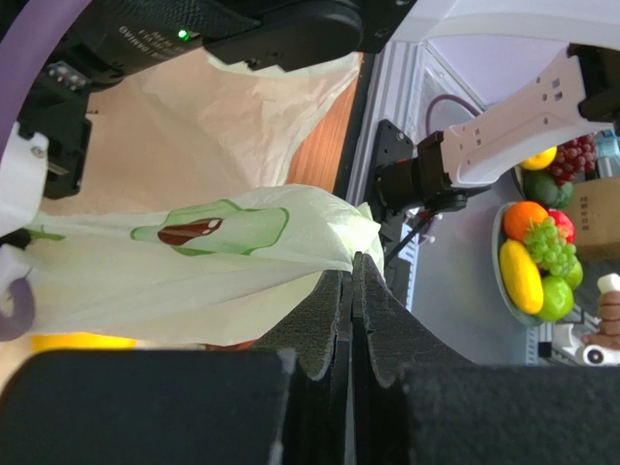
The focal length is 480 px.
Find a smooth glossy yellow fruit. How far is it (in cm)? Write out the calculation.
Location: (516, 264)
Opposite edges: (507, 239), (534, 313)
Span in the image = √((534 - 507)² + (313 - 239)²) = 79 px
Real span ≈ 12.5 cm
Distance = focal length · real span / span in the image = 480 · 12.5 / 79 = 75.9 cm
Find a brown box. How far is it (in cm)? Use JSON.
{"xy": [614, 214], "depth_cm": 309.9}
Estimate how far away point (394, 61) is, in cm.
72.1
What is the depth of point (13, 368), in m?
0.31
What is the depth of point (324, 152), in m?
0.57
